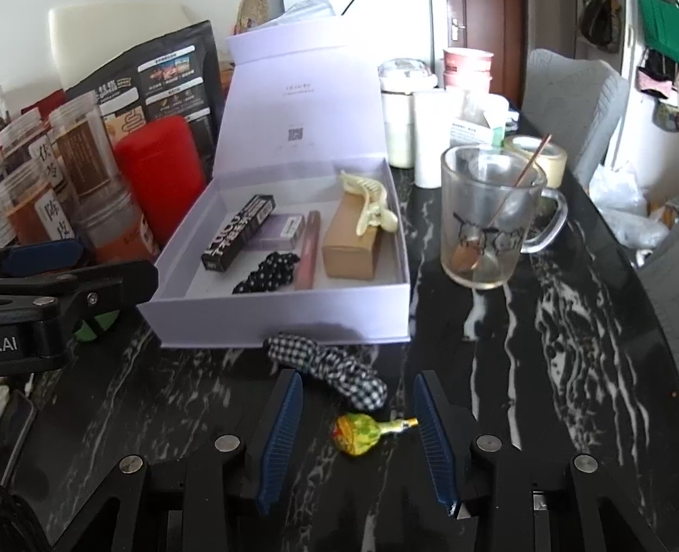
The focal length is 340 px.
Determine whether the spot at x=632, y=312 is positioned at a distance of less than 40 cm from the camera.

yes

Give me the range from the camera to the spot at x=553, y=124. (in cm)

59.0 cm from the camera.

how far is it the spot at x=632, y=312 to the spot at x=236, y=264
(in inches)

About 16.3 in.

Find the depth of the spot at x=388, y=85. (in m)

The depth is 0.400 m.

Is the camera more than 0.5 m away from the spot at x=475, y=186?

no

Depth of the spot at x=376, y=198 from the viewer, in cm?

Looks like 30.1 cm.

